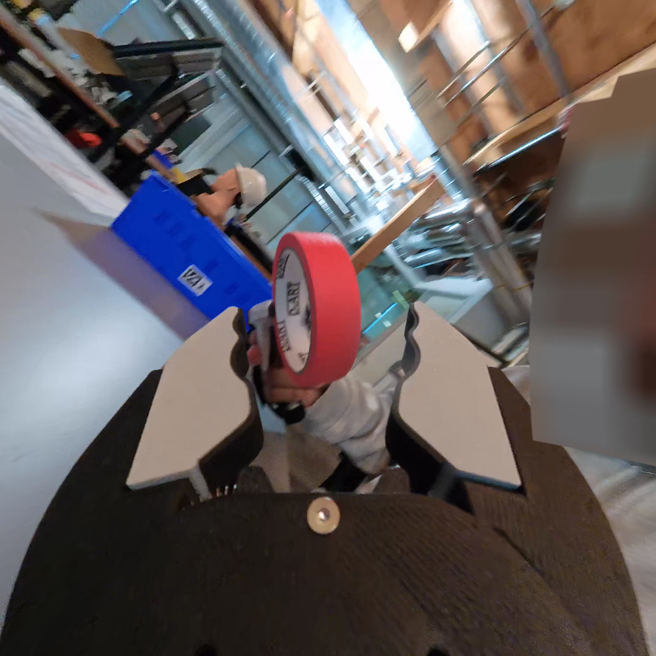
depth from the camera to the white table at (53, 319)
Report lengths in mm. ~188 mm
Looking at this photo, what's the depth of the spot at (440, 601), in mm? ~41 mm
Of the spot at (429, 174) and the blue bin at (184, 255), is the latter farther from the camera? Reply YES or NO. NO
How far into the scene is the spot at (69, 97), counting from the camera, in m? ~1.915 m
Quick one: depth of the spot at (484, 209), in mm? ~2468 mm
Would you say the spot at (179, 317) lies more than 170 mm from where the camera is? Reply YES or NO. YES
